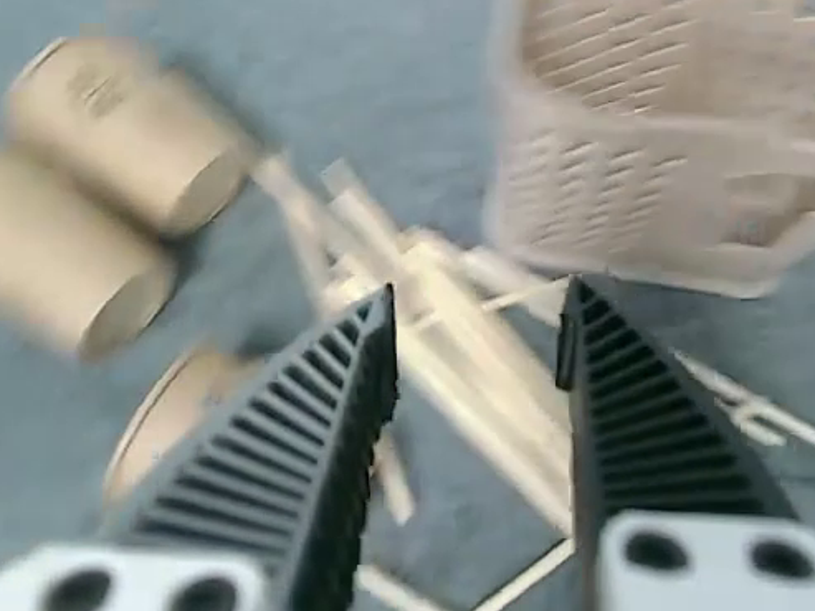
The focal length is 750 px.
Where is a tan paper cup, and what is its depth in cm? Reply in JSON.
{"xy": [202, 377], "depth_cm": 31.2}
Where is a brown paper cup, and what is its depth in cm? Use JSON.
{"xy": [91, 104], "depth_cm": 32.9}
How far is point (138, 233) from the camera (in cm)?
36.8
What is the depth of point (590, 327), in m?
0.116
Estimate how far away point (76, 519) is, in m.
0.321
